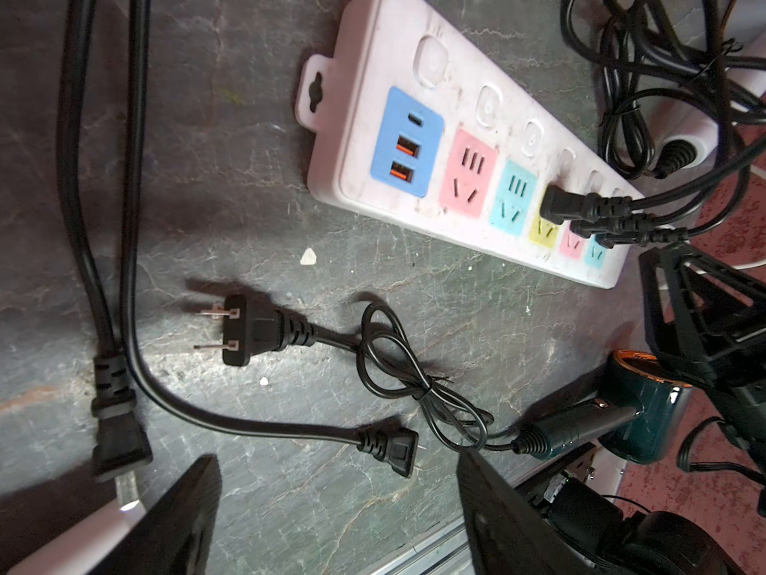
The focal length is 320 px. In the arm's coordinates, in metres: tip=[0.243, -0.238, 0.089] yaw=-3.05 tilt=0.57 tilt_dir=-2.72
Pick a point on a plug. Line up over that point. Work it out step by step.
Plug: at (260, 328)
Spot straight below the gripper: (256, 353)
Error right in the image ≈ -0.002 m
Error up in the image ≈ 0.019 m
Image right, in the arm's axes = (cos(yaw), sin(yaw)) = (cos(-3.05), sin(-3.05)) = (-0.996, -0.091)
Image up, in the arm's axes = (-sin(yaw), cos(yaw)) = (0.091, -0.996)
Move = error right · image right + error up · image up = -0.002 · (-0.996, -0.091) + 0.019 · (0.091, -0.996) = (0.004, -0.019) m
New position = tip + move = (0.243, -0.238) + (0.004, -0.019) = (0.247, -0.257) m
Length of the move = √(0.004² + (-0.019)²) = 0.019 m
Lined up before moving (within 0.02 m)? 0.019 < 0.02, so yes
